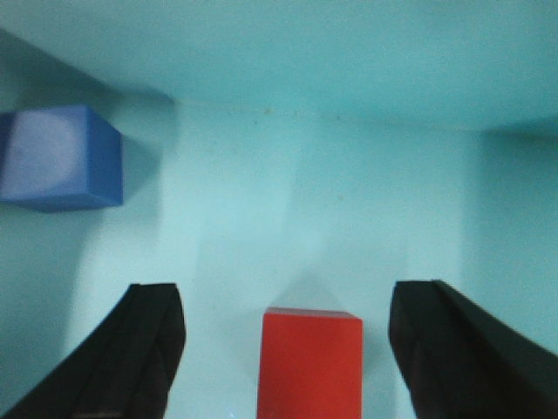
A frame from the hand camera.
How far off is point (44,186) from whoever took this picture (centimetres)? Depth: 16.1 centimetres.
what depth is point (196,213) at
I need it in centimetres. The depth is 18.9 centimetres.
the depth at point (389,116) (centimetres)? Its depth is about 19.3 centimetres.
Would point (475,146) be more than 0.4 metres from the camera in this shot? No
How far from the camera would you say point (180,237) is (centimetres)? The depth is 18.8 centimetres.
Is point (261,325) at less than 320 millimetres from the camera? Yes
